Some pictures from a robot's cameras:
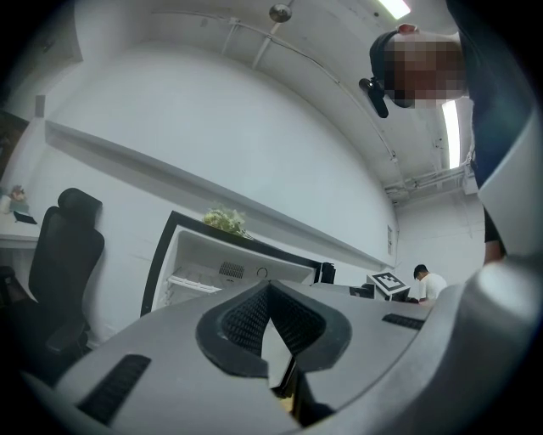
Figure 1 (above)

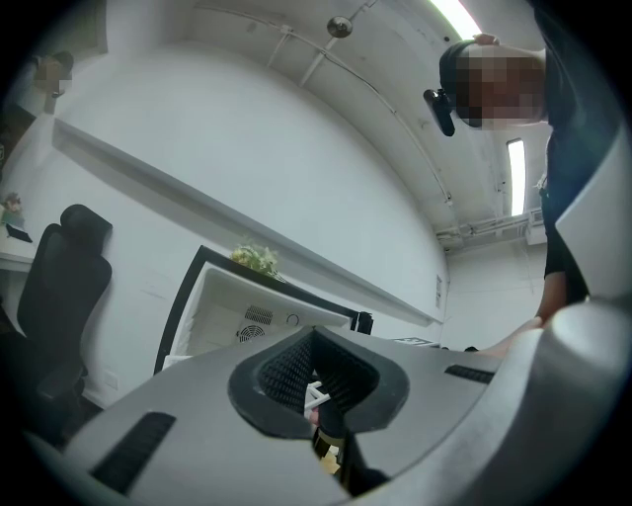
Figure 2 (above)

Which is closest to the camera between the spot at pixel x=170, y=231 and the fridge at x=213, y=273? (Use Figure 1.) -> spot at pixel x=170, y=231
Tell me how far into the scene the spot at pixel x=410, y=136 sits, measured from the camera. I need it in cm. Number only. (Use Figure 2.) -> 119.3
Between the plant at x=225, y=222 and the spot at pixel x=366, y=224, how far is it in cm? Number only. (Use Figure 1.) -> 162.9
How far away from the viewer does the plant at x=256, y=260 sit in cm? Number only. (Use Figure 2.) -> 43.0
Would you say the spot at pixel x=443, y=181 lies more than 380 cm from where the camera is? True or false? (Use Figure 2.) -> false
